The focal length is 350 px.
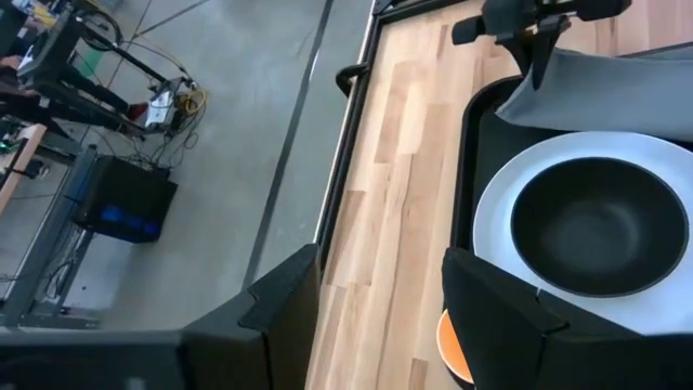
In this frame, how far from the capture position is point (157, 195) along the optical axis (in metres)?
2.755

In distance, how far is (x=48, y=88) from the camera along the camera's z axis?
2643 mm

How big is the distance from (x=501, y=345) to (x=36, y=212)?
3548 mm

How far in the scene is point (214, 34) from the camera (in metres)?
3.583

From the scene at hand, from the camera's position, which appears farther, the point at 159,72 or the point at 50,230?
the point at 159,72

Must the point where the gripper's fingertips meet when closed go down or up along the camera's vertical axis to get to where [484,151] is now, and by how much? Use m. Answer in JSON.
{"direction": "up", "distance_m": 0.091}

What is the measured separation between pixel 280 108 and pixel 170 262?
4.516 ft

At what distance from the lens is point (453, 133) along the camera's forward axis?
0.583 metres

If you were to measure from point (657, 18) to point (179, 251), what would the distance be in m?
2.706

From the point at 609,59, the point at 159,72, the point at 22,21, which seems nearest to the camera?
the point at 609,59

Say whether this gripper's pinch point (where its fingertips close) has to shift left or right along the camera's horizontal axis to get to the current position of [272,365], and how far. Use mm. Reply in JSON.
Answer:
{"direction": "left", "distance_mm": 24}

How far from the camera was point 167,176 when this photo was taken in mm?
2993

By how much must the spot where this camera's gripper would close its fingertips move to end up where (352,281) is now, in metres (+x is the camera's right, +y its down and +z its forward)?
(-0.005, 0.119, 0.472)

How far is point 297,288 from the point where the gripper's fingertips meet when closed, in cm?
4.0

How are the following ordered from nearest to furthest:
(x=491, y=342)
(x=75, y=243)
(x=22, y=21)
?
(x=491, y=342), (x=22, y=21), (x=75, y=243)

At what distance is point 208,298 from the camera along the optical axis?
2176mm

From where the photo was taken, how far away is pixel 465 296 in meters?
0.088

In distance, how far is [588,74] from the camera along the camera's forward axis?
1.494 ft

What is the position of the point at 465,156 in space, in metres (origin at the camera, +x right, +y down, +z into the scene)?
(0.176, -0.063, 0.535)

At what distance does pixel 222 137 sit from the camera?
9.201 feet

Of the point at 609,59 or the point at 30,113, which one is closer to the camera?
the point at 609,59

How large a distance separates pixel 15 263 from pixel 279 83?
91.54 inches

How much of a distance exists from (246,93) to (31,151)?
150.3 cm

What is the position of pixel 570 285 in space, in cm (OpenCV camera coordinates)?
(22.6, 9.0, 35.6)

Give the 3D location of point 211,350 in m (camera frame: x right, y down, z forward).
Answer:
(-0.016, 0.018, 0.040)

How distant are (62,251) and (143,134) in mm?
1272

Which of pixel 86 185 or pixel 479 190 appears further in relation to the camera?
pixel 86 185
